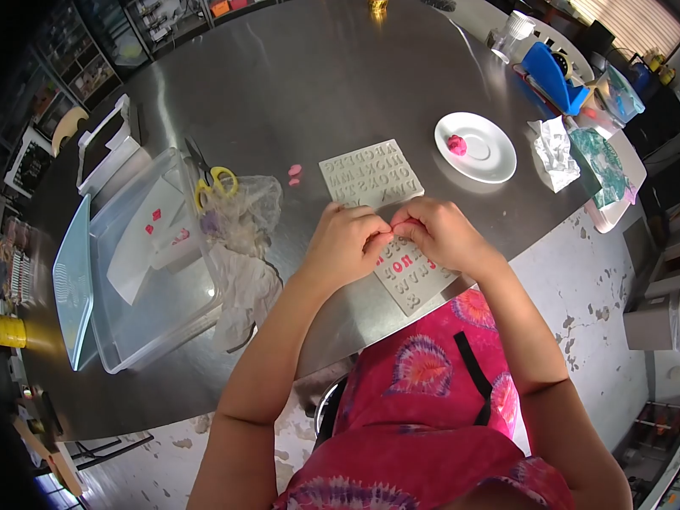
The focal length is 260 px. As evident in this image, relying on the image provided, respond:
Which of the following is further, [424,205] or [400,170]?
[400,170]

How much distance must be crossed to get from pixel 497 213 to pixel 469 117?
193 mm

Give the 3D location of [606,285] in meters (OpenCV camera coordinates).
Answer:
(1.734, 0.206, 1.016)

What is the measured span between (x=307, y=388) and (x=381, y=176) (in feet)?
3.15

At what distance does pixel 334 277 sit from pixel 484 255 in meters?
0.16

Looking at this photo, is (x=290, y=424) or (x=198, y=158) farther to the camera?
(x=290, y=424)

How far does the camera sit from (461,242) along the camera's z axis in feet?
0.82

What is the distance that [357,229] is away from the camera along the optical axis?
26.5 cm

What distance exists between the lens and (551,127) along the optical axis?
0.36m

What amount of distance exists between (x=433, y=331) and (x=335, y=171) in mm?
349

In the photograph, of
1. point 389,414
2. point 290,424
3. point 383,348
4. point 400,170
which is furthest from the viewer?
point 290,424

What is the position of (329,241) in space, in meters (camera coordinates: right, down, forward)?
(-0.011, -0.014, 0.273)

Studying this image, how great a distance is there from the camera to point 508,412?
331 millimetres

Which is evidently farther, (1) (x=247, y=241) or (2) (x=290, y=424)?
(2) (x=290, y=424)

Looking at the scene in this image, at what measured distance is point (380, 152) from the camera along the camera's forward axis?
37.7cm

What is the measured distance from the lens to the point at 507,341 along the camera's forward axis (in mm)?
247

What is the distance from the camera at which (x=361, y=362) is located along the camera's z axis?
0.45m

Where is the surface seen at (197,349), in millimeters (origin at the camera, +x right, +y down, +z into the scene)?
(-213, 137, 325)

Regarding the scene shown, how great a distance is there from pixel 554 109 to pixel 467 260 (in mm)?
607

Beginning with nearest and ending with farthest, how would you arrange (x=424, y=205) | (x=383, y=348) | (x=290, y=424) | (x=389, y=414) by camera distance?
(x=424, y=205)
(x=389, y=414)
(x=383, y=348)
(x=290, y=424)

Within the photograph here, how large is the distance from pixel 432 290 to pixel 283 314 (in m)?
0.19

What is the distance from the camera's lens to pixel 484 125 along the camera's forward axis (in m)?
0.38

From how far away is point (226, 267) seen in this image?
12.68 inches
